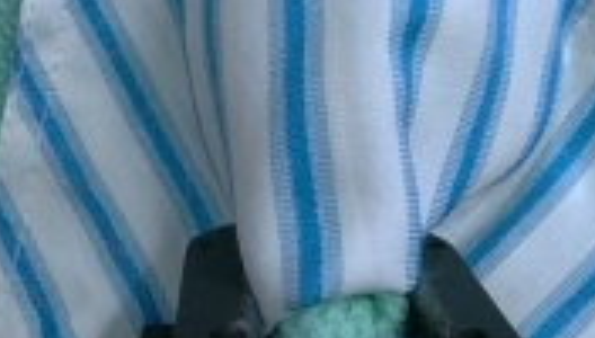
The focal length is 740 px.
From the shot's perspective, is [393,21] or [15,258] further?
[15,258]

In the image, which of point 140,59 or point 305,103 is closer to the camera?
point 305,103

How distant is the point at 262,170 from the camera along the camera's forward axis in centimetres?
8.9

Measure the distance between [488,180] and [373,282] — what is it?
0.023m

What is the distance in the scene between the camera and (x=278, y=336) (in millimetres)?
86

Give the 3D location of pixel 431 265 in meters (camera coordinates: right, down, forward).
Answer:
(0.017, 0.012, 0.093)

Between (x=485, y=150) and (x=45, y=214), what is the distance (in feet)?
0.215

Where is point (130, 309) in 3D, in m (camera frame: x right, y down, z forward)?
(-0.026, 0.022, 0.110)

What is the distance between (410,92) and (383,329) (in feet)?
0.096

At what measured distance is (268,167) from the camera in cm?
8.8

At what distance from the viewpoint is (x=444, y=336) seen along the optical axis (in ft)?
0.254

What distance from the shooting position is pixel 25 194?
0.368ft

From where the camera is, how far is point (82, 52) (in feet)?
0.373

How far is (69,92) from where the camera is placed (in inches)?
4.46

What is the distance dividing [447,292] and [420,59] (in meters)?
0.029

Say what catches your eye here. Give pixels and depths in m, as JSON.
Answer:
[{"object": "striped cloth", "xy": [346, 72], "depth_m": 0.089}]

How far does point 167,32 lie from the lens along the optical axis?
113 mm
